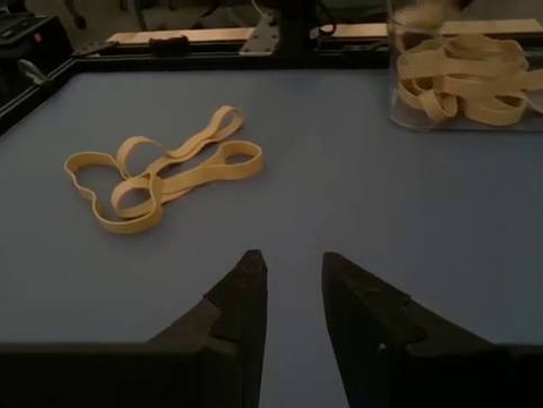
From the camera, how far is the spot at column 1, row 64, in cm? 181.2
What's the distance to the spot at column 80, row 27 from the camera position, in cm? 330.3
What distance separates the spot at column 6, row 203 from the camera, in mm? 367
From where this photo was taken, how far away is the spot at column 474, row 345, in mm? 58
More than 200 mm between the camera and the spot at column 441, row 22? Yep.
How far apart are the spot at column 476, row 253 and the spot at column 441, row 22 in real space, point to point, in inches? 12.7
